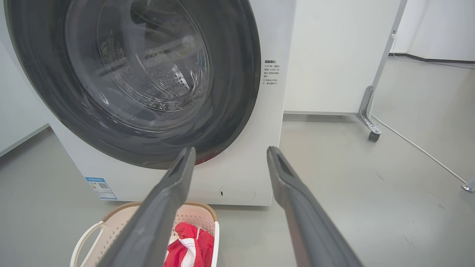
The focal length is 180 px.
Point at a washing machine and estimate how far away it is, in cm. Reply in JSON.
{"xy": [156, 73], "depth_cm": 43.6}
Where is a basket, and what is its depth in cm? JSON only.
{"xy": [195, 213], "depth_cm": 49.9}
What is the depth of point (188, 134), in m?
0.450
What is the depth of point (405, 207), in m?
0.622
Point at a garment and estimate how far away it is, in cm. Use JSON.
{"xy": [190, 249], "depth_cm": 38.5}
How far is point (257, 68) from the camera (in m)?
0.358
